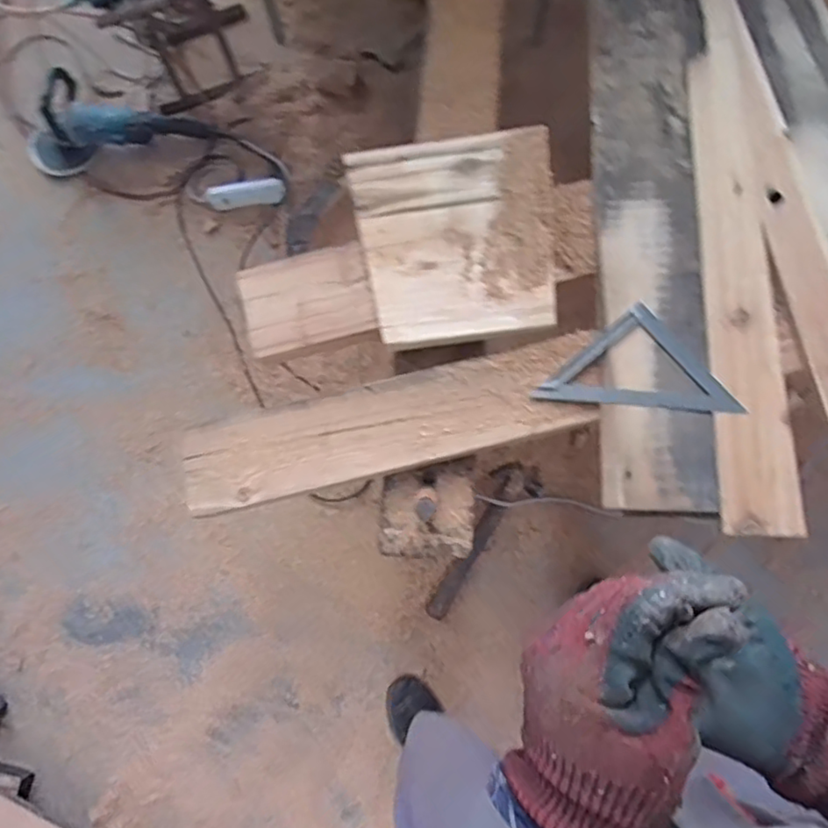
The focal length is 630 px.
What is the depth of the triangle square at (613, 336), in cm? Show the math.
Opposite edges: (531, 392), (745, 409)
True size ≈ 30.5 cm
Apparent size = √((745 − 531)² + (409 − 392)²) = 215 px
Distance = focal length × true size / apparent size = 630 × 30.5 / 215 = 89.4 cm
